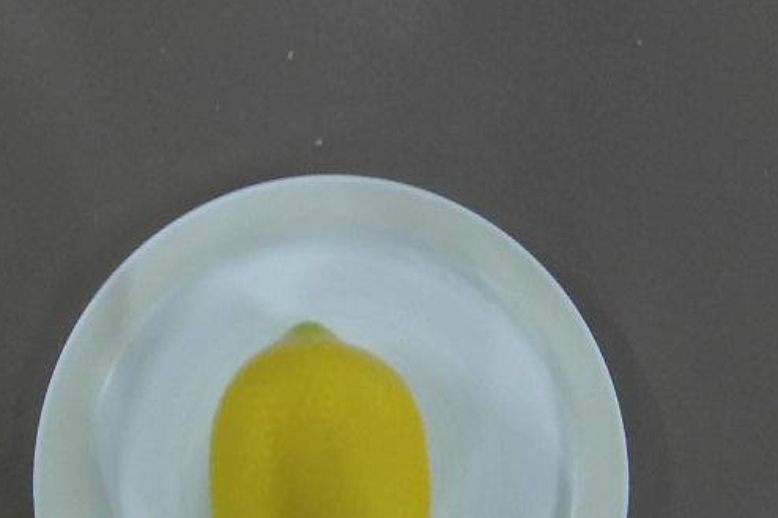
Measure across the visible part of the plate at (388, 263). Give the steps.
Real span ≈ 18.9 cm
Edge pixels: (35, 451), (626, 451)
Span in pixels = 626 - 35 = 591 px
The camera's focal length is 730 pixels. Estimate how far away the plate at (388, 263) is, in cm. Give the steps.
Depth = focal length × real span / span in pixels = 730 × 18.9 / 591 = 23.3 cm
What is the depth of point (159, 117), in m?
0.257
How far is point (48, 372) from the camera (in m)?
0.245
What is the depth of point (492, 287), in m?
0.247
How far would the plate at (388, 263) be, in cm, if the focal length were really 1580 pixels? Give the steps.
Depth = focal length × real span / span in pixels = 1580 × 18.9 / 591 = 50.5 cm
